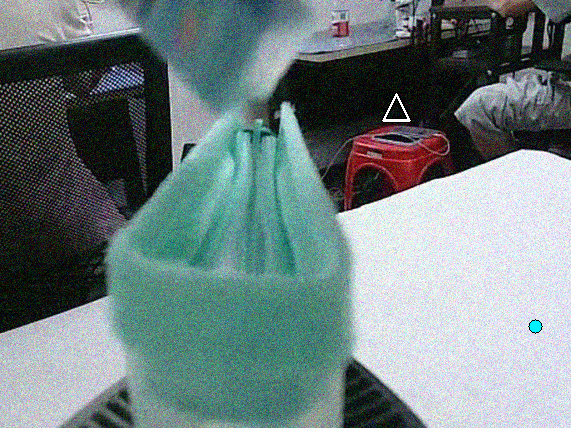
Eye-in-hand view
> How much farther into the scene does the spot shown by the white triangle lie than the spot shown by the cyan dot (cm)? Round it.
233 cm.
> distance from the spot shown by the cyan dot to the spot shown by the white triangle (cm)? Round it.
242 cm.
